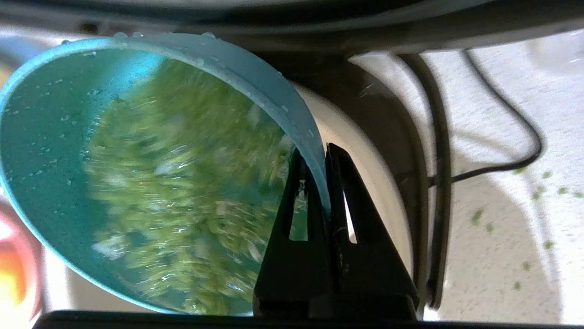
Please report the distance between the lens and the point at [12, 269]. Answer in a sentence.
The point at [12, 269] has a depth from the camera of 36.0 centimeters.
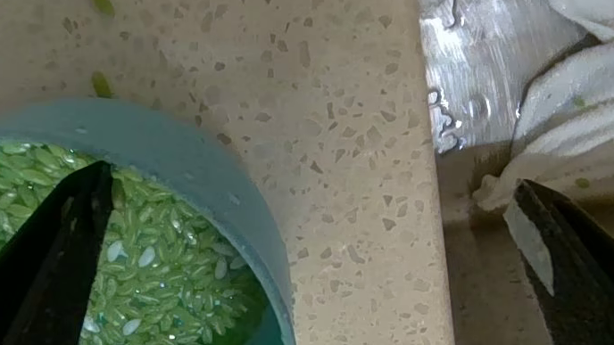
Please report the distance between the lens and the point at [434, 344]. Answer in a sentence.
The point at [434, 344] has a depth from the camera of 18.1 centimeters.
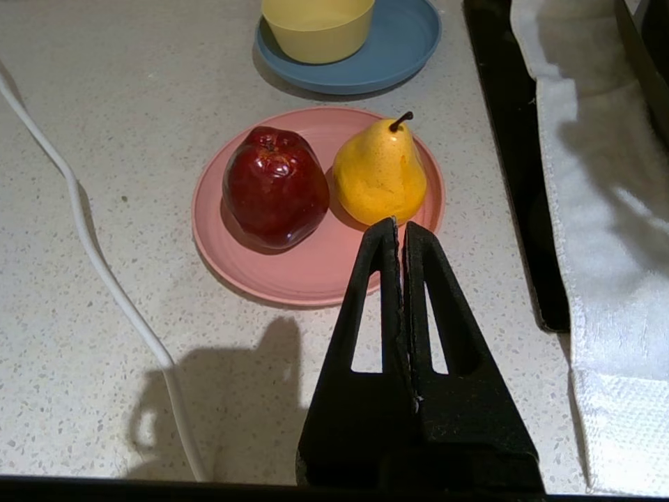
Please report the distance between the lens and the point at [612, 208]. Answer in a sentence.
The point at [612, 208] has a depth from the camera of 34.9 centimeters.
